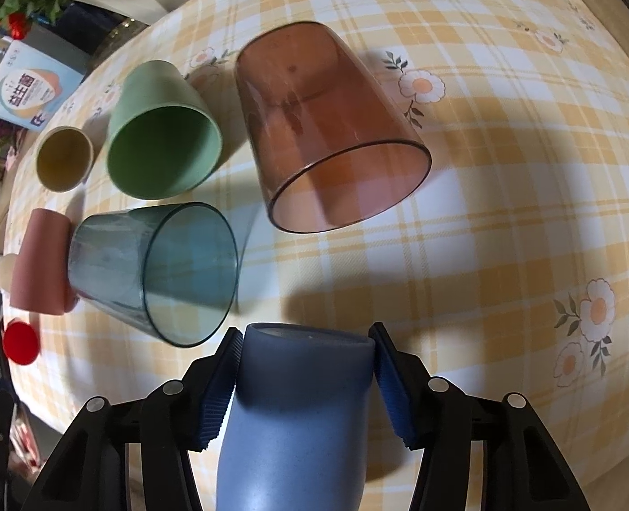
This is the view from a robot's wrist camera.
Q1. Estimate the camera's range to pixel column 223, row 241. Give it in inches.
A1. Roughly 5.6 in.

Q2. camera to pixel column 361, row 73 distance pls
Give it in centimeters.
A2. Roughly 9.0 cm.

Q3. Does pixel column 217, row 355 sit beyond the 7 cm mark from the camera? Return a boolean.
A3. True

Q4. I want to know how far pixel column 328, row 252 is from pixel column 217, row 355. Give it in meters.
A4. Roughly 0.077 m.

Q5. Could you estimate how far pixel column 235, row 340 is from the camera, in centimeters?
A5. Roughly 10.1 cm.

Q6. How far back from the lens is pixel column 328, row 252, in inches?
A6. Roughly 5.6 in.

